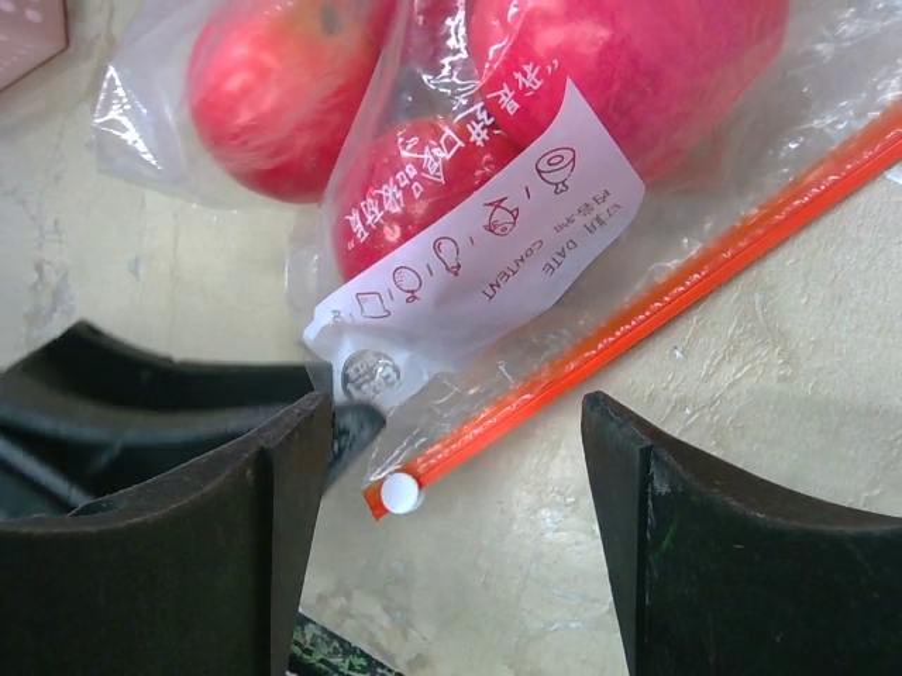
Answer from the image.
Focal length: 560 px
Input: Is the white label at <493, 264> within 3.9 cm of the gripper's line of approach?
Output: yes
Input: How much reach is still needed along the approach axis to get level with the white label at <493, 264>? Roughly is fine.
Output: ~4 cm
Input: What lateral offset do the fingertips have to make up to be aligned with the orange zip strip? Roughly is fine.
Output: 12 cm to the right
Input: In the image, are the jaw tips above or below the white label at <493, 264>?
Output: below
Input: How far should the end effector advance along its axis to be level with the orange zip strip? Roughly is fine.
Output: ~6 cm
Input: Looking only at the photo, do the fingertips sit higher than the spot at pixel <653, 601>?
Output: yes
